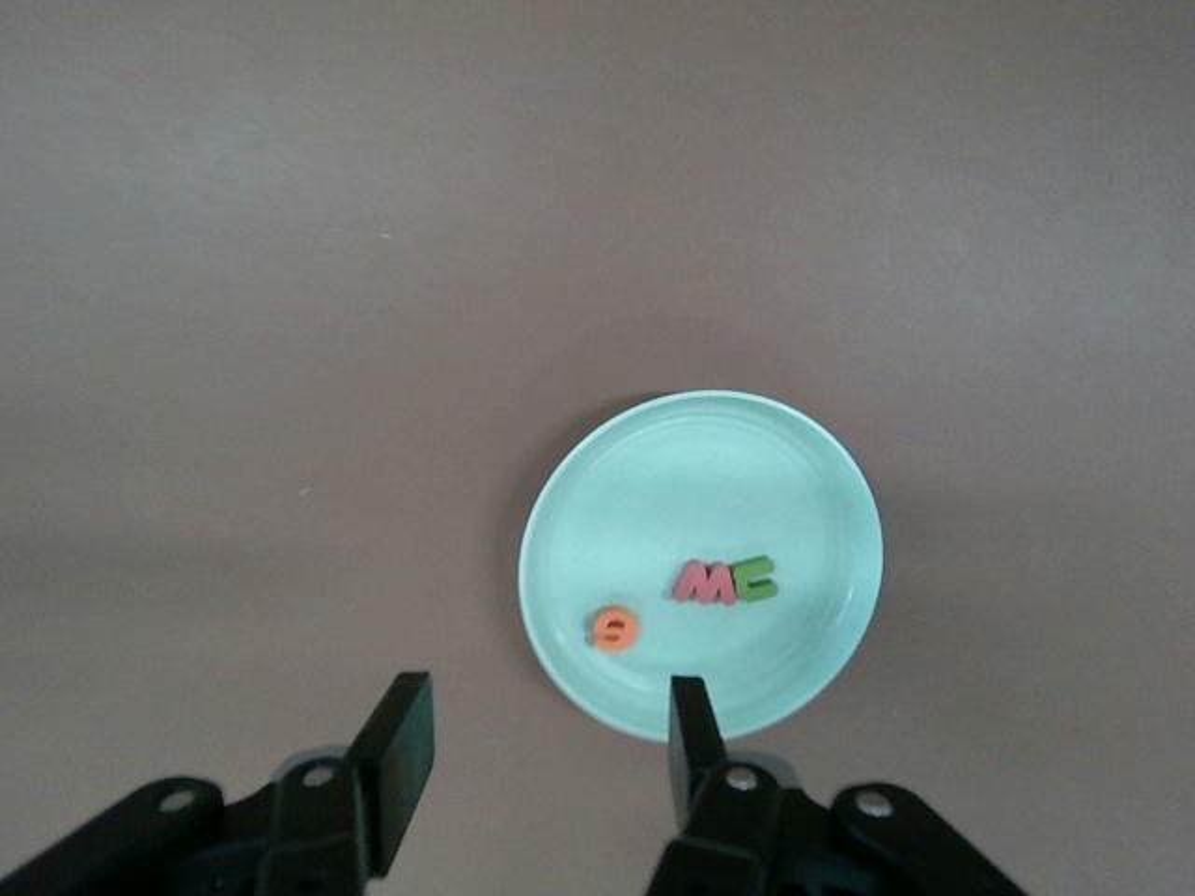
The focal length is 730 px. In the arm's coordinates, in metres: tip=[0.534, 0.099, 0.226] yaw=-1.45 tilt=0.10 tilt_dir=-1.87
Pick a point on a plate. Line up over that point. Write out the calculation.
Plate: pixel (708, 469)
Going straight down, the gripper lands at: (538, 504)
Offset right in the picture ≈ 0.094 m
Offset up in the picture ≈ 0.011 m
Picture right, in the arm's axes = (cos(yaw), sin(yaw)) = (cos(-1.45), sin(-1.45)) = (0.121, -0.993)
Picture up, in the arm's axes = (-sin(yaw), cos(yaw)) = (0.993, 0.121)
Move = offset right × picture right + offset up × picture up = 0.094 × (0.121, -0.993) + 0.011 × (0.993, 0.121) = (0.022, -0.092) m
Goal = tip + move = (0.534, 0.099) + (0.022, -0.092) = (0.556, 0.007) m
Distance to move = √(0.022² + (-0.092)²) = 0.095 m
Lined up to begin with (within 0.02 m)? 0.095 ≥ 0.02, so no
